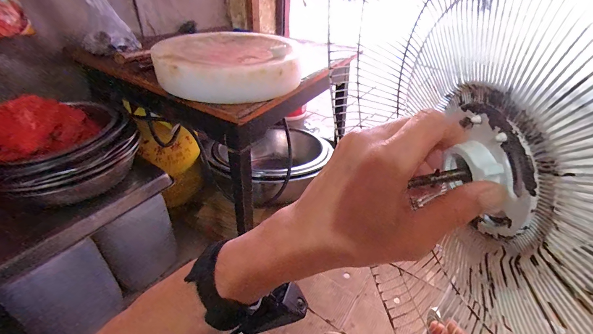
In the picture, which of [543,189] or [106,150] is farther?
[106,150]

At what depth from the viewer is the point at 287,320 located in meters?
0.28

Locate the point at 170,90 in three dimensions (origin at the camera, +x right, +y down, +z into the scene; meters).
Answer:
(-0.313, -0.189, 0.699)

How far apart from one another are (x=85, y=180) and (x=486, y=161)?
0.88 m

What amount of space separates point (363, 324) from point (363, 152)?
3.270ft

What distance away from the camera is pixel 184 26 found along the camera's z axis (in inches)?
55.64

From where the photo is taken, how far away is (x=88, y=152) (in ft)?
2.40

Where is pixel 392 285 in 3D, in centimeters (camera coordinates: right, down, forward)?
(12.2, 15.1, 36.1)

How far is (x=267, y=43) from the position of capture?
0.89 m

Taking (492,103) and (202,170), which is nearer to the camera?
(492,103)

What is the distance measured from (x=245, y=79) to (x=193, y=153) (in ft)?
2.06

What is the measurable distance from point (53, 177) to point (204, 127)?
57.1cm

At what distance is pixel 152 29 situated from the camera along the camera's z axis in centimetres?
121.3

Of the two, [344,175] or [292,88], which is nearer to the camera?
[344,175]

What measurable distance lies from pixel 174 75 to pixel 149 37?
2.375 feet

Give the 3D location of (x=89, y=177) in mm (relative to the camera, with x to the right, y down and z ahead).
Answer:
(-544, 28, 742)

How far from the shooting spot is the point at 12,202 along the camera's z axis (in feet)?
2.25

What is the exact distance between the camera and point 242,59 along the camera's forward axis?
0.77m

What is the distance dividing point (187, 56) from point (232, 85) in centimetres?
16.1

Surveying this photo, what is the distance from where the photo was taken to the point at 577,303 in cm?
14.4

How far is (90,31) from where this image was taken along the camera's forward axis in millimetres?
937

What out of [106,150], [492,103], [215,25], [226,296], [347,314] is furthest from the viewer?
[215,25]

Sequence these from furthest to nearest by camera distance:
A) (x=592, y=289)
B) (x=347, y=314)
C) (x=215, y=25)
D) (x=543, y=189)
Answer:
(x=215, y=25) > (x=347, y=314) > (x=543, y=189) > (x=592, y=289)
